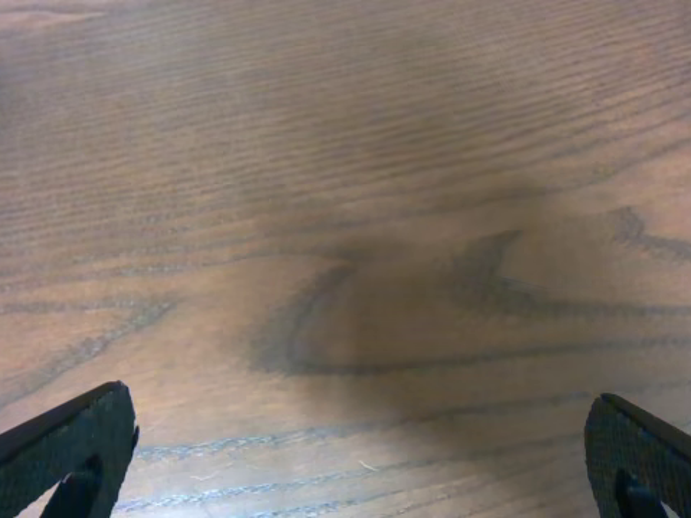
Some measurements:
Prompt: The point at 169,442 and the point at 554,56: how much farther off is the second one?
A. 0.017 m
B. 0.030 m
C. 0.055 m
D. 0.099 m
Response: C

Prompt: depth check: the point at 295,382 vs the point at 678,26, which is farther
A. the point at 295,382
B. the point at 678,26
Response: B

Prompt: I'd like the distance from the camera to the point at 79,422.
A. 0.079 m
B. 0.048 m
Response: A

